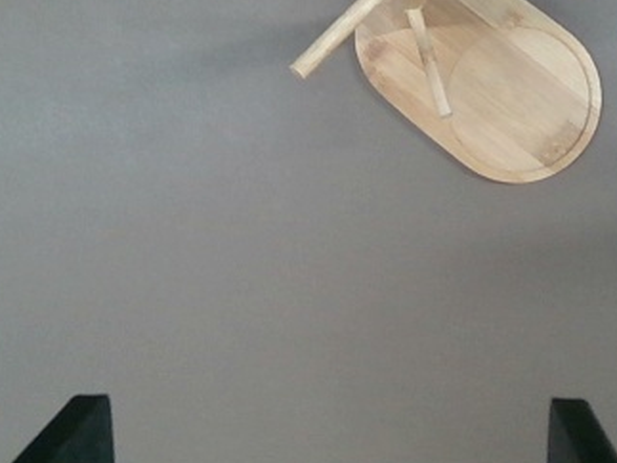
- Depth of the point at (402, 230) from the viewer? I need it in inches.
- 24.6 inches.
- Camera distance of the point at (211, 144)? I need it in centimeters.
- 62.9 centimeters.
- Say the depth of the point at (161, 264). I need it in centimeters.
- 64.9 centimeters.
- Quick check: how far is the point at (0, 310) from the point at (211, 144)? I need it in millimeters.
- 232 millimeters.
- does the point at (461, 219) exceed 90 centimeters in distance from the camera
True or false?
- False.
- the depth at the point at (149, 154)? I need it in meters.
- 0.635 meters.
